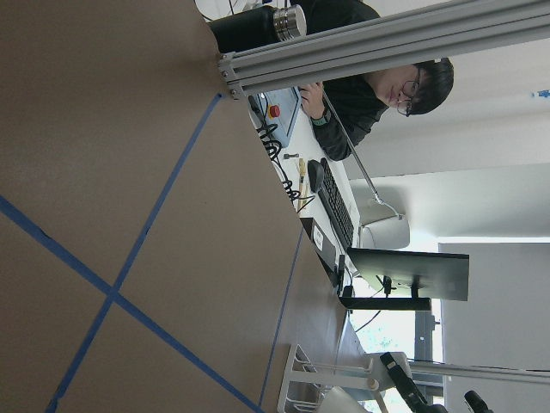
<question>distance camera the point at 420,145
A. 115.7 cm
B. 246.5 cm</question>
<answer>B. 246.5 cm</answer>
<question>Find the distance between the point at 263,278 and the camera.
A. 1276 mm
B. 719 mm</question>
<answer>B. 719 mm</answer>
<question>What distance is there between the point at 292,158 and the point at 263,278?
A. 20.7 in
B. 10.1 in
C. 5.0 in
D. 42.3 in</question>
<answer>A. 20.7 in</answer>
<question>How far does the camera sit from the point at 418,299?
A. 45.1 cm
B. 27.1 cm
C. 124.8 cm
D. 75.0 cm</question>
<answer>C. 124.8 cm</answer>
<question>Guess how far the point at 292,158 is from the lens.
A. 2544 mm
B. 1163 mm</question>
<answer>B. 1163 mm</answer>
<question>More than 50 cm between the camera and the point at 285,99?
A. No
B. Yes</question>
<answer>B. Yes</answer>
